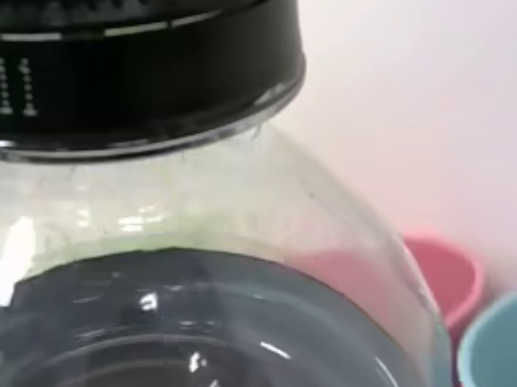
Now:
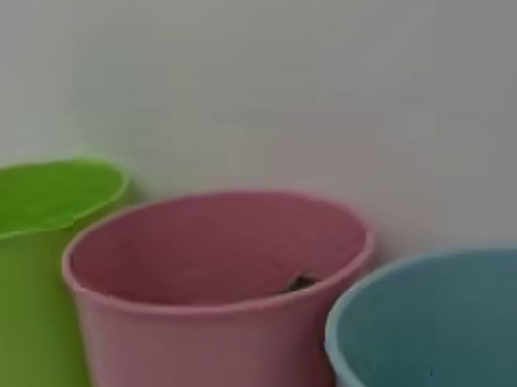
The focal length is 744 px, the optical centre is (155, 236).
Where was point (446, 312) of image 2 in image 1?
out of view
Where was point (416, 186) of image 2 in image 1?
out of view
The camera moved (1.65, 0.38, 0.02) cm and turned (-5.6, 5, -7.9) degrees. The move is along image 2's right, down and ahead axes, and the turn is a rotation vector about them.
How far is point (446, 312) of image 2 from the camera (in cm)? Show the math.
Match in image 1: out of view, so can't triangulate
Estimated depth ≈ 35.2 cm
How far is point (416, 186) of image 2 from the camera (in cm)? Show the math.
Match in image 1: out of view, so can't triangulate
Estimated depth ≈ 40.1 cm
